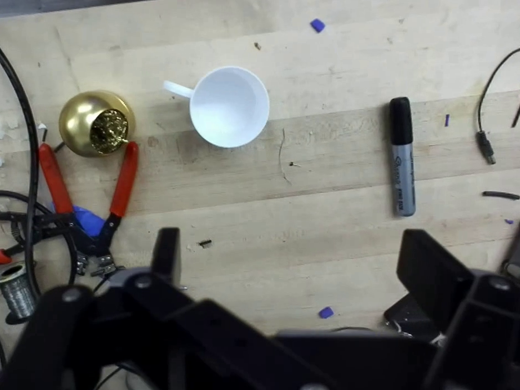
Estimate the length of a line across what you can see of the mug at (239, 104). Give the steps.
Physical span ≈ 7.4 cm
Edges: (190, 117), (268, 97)
Span in the image = √((268 − 190)² + (117 − 97)²) = 81 px
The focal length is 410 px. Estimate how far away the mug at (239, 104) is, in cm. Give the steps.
Distance from the camera = focal length × physical span ÷ span in the image = 410 × 7.4 ÷ 81 = 37.5 cm
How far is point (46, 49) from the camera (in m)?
0.432
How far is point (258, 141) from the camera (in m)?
0.461
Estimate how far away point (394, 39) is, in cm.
43.8
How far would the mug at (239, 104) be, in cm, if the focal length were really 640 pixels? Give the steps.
Distance from the camera = focal length × physical span ÷ span in the image = 640 × 7.4 ÷ 81 = 58.5 cm
